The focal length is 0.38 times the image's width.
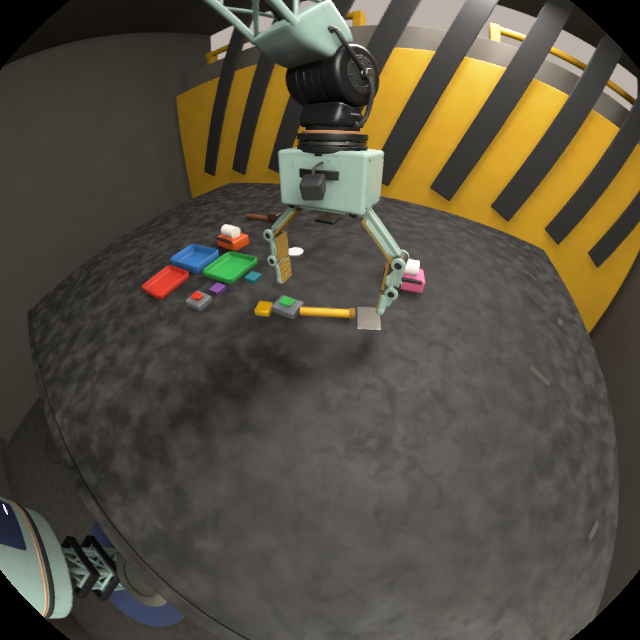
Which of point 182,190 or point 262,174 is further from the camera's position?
point 182,190

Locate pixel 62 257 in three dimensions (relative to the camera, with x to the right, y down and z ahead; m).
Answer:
(-1.851, -0.449, 1.011)

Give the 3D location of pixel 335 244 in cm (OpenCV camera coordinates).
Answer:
(4.3, -21.1, 66.2)

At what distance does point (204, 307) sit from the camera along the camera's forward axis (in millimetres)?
471

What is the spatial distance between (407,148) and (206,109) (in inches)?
60.13

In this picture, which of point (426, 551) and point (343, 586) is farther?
point (426, 551)

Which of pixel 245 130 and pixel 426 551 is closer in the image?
pixel 426 551

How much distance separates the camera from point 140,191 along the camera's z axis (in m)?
1.439

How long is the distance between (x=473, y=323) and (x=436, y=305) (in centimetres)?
9.0

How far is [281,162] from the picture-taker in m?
0.261

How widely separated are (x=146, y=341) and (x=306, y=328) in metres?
0.329

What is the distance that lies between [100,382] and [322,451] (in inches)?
17.11

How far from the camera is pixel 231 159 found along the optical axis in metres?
1.489

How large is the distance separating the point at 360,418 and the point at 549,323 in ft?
1.855

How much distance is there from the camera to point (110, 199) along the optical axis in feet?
4.013

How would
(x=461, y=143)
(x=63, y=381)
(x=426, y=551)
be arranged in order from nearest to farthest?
(x=426, y=551), (x=63, y=381), (x=461, y=143)

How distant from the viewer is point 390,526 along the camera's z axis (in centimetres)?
20.5

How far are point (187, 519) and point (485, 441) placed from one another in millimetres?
416

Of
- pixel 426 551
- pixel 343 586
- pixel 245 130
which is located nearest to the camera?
pixel 343 586

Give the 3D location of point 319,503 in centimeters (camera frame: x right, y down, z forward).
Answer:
(-0.1, 21.5, 23.1)

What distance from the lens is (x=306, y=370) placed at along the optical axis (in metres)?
0.370

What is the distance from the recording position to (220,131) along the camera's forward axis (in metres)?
1.332

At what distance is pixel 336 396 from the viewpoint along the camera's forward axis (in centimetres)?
33.8
